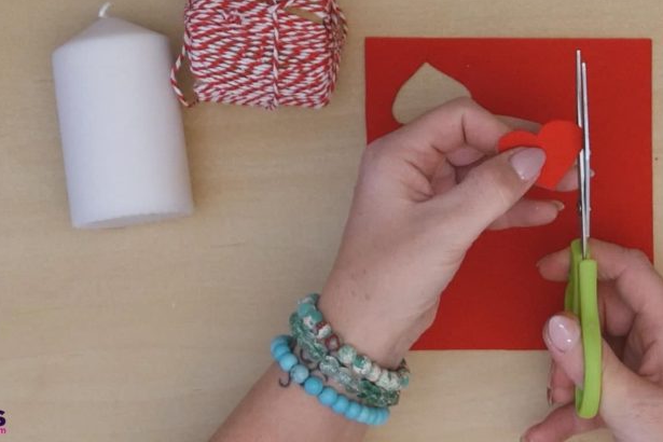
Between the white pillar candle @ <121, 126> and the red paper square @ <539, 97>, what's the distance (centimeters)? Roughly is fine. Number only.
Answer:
20
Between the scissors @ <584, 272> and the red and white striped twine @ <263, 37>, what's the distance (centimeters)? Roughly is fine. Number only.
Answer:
18
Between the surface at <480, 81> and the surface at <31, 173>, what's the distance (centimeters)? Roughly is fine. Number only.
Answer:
22
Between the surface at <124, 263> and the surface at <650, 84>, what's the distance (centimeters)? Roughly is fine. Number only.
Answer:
27
